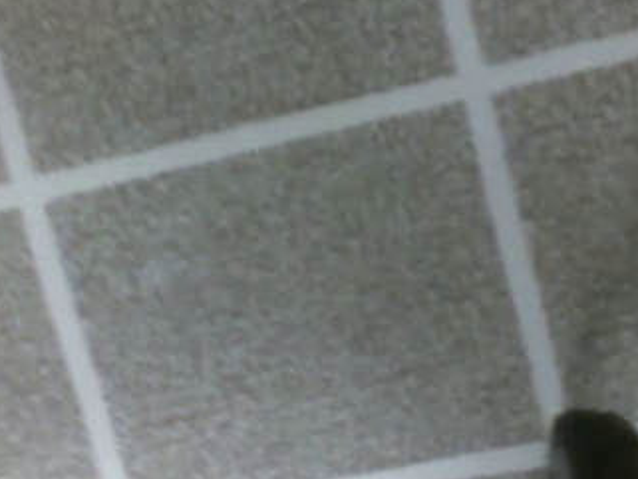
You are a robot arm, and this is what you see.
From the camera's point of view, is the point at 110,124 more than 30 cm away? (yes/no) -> No.
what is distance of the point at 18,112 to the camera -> Approx. 12.7 cm.
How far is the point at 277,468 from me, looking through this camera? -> Approx. 13.1 cm.
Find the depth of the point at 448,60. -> Approx. 12.0 cm.
